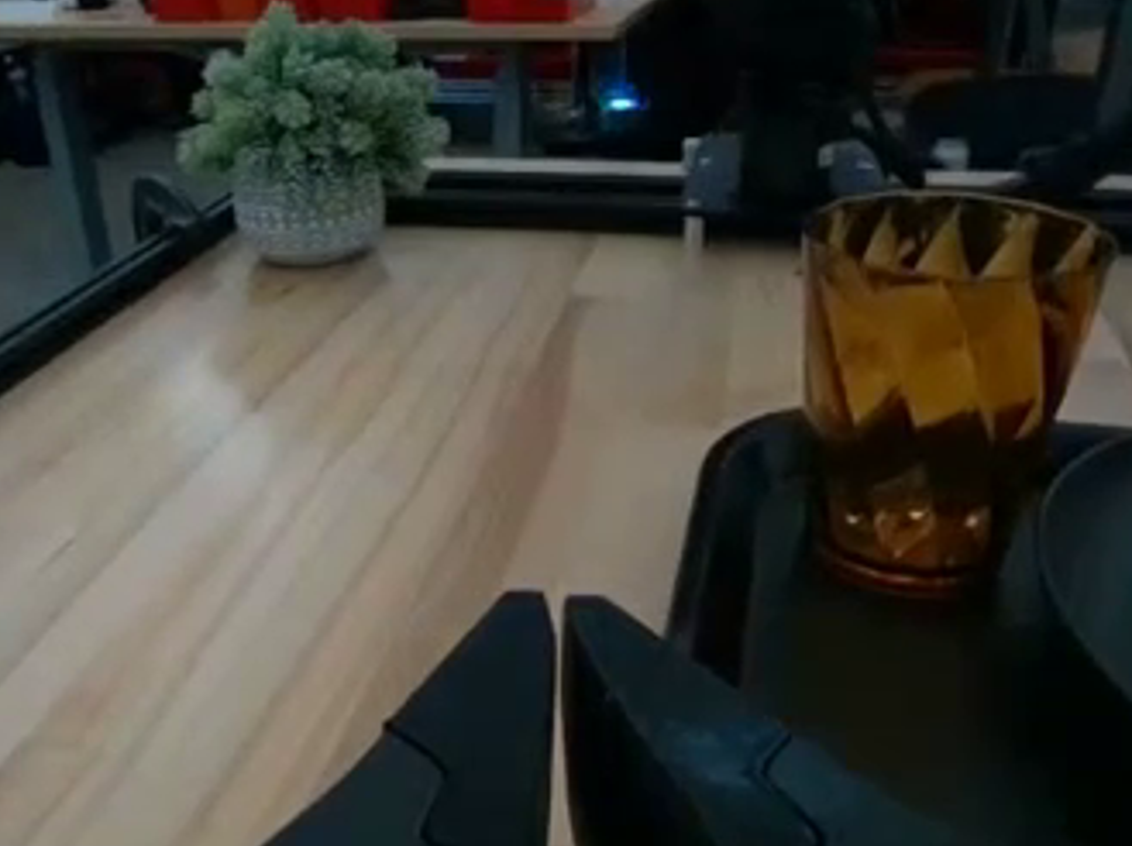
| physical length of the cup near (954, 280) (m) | 0.132 |
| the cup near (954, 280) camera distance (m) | 0.312 |
